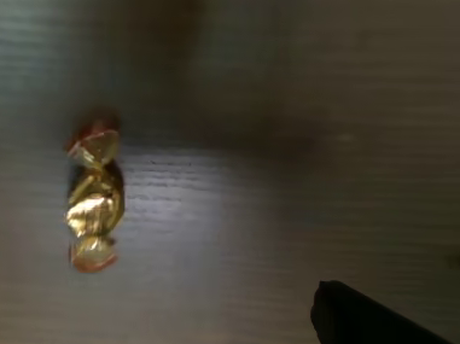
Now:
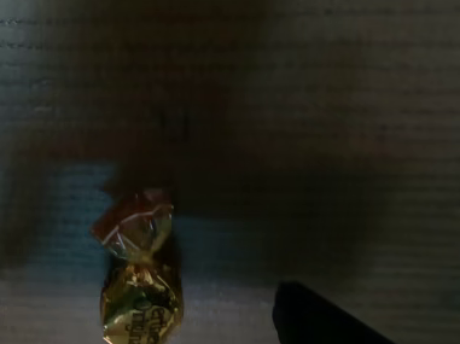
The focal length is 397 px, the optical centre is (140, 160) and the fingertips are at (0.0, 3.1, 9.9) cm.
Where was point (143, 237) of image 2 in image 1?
[96, 152]
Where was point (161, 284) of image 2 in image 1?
[107, 185]
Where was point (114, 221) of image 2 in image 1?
[77, 140]
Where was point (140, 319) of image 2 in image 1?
[93, 208]
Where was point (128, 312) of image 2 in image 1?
[85, 201]
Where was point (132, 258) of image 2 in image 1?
[88, 165]
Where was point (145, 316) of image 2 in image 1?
[96, 206]
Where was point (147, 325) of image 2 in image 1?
[98, 212]
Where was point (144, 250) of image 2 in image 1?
[97, 161]
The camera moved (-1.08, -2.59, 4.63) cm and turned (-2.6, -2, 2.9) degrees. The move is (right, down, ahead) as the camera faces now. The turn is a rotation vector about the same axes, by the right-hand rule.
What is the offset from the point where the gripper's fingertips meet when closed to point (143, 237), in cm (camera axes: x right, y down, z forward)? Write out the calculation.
Match in image 1: (96, 152)
Lens distortion: small
Corrected for the turn = (96, 152) rotated by (2.6, 2, -2.9) degrees = (109, 136)
Disparity in y = 136 − 237 = -101 px
Pixels from centre = 136 − 160 = -24 px
Depth = (focal length × move down − pixels from centre × move ahead) ÷ disparity = (397 × (-2.59) − (-24) × 4.63) ÷ (-101) = (-1028.23 − (-111.12)) ÷ (-101) = -917.11 ÷ (-101) = 9.1 cm
Right of the camera = (x − centre x) × depth ÷ focal length = (143 − 140) × 9.1 ÷ 397 = 0.1 cm
Down from the camera = (y − centre y) × depth ÷ focal length = (237 − 160) × 9.1 ÷ 397 = 1.8 cm
Offset = (right, down, depth) − fingertips = (0.1, 1.8, 9.1) − (0.0, 3.1, 9.9) = (0.1, -1.3, -0.8) cm
Is that point where the fingertips would close? maybe
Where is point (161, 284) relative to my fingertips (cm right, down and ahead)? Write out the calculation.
Match in image 1: (107, 185)
Lens distortion: small
Corrected for the turn = (107, 185) rotated by (2.6, 2, -2.9) degrees = (122, 168)
Disparity in y = 168 − 284 = -116 px
Pixels from centre = 168 − 160 = 8 px
Depth = (focal length × move down − pixels from centre × move ahead) ÷ disparity = (397 × (-2.59) − 8 × 4.63) ÷ (-116) = (-1028.23 − 37.04) ÷ (-116) = -1065.27 ÷ (-116) = 9.2 cm
Right of the camera = (x − centre x) × depth ÷ focal length = (161 − 140) × 9.2 ÷ 397 = 0.5 cm
Down from the camera = (y − centre y) × depth ÷ focal length = (284 − 160) × 9.2 ÷ 397 = 2.9 cm
Offset = (right, down, depth) − fingertips = (0.5, 2.9, 9.2) − (0.0, 3.1, 9.9) = (0.5, -0.2, -0.7) cm
Is that point where the fingertips would close? yes
